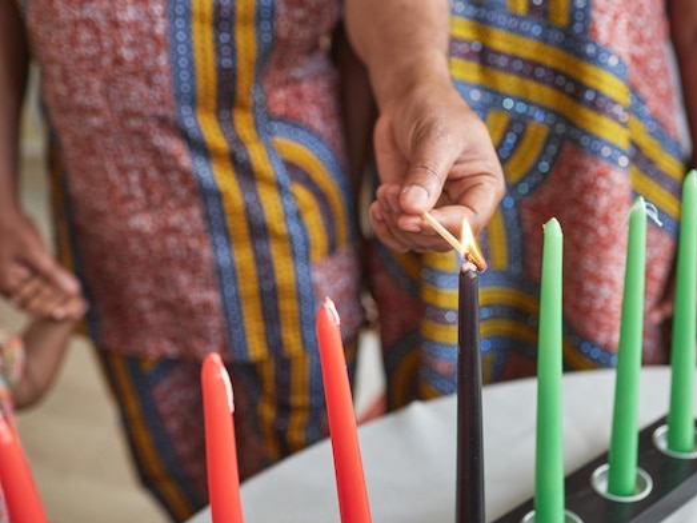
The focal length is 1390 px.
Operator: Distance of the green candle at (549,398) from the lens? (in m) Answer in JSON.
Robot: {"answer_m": 1.02}
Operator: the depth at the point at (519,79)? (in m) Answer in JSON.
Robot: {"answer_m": 1.51}
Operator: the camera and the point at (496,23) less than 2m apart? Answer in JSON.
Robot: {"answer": true}
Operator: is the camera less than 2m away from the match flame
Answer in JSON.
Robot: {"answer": true}
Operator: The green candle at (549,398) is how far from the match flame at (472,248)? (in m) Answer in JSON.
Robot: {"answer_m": 0.16}
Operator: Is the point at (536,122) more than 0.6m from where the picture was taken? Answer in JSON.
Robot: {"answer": true}
